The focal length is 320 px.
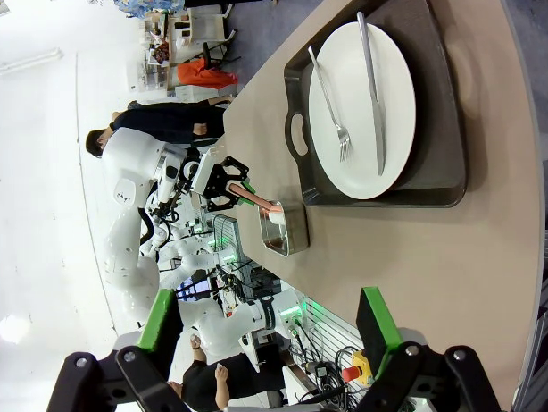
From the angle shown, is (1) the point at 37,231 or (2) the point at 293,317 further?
(1) the point at 37,231

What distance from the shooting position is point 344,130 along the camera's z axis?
19.40 inches

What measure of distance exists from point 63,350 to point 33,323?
632 mm

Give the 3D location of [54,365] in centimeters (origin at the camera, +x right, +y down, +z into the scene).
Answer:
(-339.4, 245.2, 373.5)

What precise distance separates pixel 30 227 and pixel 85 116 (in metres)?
1.903

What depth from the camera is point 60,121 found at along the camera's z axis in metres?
4.148

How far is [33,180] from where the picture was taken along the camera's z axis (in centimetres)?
395.9

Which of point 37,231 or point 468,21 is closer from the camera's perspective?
point 468,21

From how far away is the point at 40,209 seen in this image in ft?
13.075

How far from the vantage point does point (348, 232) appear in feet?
1.846

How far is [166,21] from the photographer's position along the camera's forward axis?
141.42 inches

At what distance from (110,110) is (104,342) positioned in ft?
11.768

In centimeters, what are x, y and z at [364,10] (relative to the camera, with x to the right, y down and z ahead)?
(12.7, -27.6, 38.7)

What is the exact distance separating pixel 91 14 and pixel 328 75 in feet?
17.782

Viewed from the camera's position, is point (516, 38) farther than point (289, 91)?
No

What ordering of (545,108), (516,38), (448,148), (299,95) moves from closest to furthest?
1. (516,38)
2. (448,148)
3. (299,95)
4. (545,108)

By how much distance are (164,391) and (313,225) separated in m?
0.622

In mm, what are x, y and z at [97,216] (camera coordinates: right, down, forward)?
(-2640, 153, 4354)

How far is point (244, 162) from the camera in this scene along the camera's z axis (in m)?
1.116

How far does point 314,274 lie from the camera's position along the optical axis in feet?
2.363

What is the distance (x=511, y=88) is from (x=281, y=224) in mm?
657

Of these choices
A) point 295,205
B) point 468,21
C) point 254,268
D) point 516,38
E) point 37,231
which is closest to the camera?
point 516,38

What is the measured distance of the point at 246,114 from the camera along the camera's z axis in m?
1.014
